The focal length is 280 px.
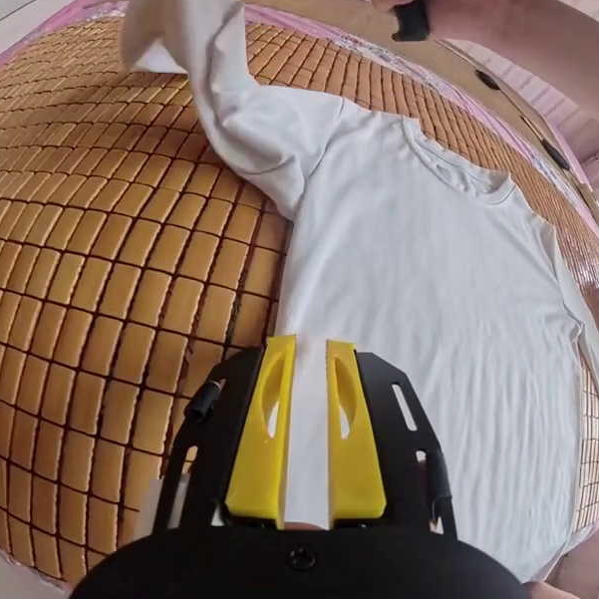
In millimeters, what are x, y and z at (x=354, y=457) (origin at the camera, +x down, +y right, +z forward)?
(42, 15, 67)

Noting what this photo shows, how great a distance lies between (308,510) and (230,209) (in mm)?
258

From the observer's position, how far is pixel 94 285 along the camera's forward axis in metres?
0.19

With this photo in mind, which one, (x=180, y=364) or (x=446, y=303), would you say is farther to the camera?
(x=446, y=303)

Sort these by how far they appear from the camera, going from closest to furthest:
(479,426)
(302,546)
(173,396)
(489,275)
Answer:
(302,546) → (173,396) → (479,426) → (489,275)

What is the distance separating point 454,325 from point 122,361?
1.011 feet

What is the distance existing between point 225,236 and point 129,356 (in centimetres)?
12.2

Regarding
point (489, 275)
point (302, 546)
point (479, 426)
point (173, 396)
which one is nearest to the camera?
point (302, 546)

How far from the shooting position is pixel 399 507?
52 mm

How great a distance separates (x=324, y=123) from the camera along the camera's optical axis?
0.32 metres

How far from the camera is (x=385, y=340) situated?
23.9 cm

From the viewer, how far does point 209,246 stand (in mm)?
225

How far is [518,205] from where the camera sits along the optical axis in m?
0.43

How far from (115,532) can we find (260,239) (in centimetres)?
25.7

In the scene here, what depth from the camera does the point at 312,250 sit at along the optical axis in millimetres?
248

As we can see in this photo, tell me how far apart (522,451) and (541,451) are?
51mm

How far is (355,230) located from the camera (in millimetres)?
276

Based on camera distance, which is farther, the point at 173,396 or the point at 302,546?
the point at 173,396

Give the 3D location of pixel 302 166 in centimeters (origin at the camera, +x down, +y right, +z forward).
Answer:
(-13.8, 0.2, 27.8)

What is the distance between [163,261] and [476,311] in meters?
0.33

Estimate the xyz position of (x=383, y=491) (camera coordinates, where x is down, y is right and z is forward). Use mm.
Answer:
(47, 21, 57)

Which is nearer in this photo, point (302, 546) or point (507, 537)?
point (302, 546)

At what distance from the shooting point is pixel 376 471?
0.06 meters
